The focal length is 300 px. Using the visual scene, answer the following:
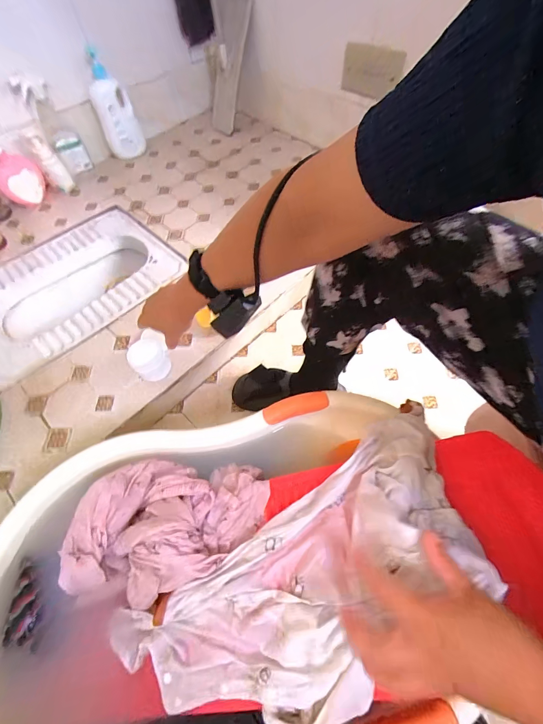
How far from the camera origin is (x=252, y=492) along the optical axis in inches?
15.48

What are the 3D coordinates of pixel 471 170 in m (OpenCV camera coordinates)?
(0.153, -0.146, 0.227)

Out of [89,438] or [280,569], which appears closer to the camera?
[280,569]

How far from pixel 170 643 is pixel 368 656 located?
231 millimetres

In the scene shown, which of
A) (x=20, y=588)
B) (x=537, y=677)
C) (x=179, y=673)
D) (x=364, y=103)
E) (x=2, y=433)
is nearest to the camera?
(x=537, y=677)

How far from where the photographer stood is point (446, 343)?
0.349 metres

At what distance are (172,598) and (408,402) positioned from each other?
1.248ft

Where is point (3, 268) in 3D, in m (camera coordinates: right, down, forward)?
(-0.699, -0.243, 0.775)

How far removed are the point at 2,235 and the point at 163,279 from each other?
48.0 centimetres

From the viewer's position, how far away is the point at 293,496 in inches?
15.03

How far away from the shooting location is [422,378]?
675 millimetres

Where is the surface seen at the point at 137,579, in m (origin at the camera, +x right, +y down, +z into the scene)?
(-0.151, 0.245, 0.335)

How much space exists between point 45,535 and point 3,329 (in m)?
0.617

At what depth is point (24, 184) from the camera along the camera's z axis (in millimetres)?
868

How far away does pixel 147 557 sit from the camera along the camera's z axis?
341mm

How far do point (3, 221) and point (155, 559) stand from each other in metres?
1.031

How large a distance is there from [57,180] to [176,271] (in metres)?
0.568

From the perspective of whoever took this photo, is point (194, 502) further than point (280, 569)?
Yes

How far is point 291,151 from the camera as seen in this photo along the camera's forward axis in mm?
1108

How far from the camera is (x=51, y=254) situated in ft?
2.685

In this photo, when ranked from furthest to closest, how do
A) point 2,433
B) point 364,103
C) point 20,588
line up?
point 364,103 → point 2,433 → point 20,588

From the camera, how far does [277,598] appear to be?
1.061 feet

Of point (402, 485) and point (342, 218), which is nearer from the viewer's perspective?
point (342, 218)
